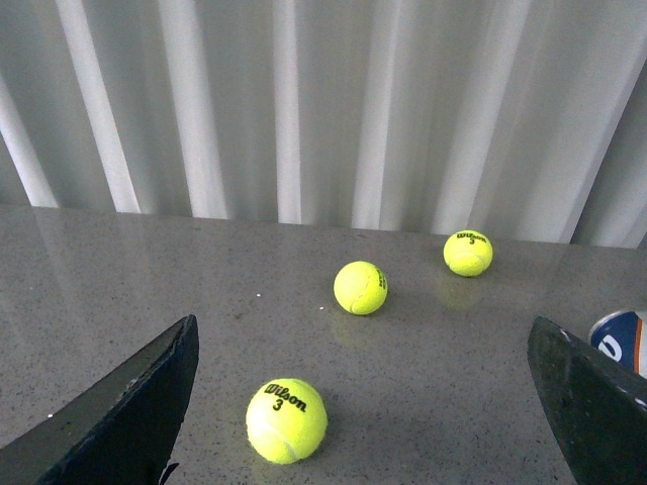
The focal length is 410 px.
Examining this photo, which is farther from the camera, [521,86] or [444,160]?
[444,160]

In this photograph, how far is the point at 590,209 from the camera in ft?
2.283

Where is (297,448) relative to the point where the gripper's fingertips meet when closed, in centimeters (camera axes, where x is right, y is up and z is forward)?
(-2.9, -13.9, 22.0)

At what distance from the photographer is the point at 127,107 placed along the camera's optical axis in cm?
62.9

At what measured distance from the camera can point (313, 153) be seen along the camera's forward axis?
654 millimetres

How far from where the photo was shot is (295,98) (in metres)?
0.597

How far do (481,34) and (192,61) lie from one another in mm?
409

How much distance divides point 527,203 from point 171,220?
0.625 m

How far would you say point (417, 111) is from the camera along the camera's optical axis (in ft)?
2.014

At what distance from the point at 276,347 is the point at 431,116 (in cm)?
42.0

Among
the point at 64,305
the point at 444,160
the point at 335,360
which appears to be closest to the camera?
the point at 335,360

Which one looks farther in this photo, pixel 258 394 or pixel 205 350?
pixel 205 350

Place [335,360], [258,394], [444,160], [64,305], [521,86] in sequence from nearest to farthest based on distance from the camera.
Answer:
[258,394], [335,360], [64,305], [521,86], [444,160]

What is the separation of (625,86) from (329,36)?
1.388ft

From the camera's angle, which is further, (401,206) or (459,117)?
(401,206)

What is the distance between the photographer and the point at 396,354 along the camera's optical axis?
46.6 centimetres

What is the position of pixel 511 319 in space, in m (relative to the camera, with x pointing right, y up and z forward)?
(0.248, -0.094, 0.530)

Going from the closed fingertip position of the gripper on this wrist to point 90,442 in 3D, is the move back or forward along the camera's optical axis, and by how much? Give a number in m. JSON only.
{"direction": "back", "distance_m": 0.041}

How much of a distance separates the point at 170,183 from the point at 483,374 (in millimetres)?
597

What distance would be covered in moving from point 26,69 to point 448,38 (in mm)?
637

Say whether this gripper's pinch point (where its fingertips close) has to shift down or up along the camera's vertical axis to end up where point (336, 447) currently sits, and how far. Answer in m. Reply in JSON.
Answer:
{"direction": "down", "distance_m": 0.158}

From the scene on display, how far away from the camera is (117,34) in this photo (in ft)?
1.892

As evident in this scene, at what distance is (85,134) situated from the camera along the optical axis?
2.213 feet

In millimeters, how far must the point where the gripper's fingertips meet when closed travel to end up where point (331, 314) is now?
422

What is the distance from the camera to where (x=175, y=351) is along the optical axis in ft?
0.276

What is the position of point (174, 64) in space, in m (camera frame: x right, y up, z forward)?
(-0.218, 0.270, 0.588)

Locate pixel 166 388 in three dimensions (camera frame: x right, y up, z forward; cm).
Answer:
(-3.2, -2.9, 8.2)
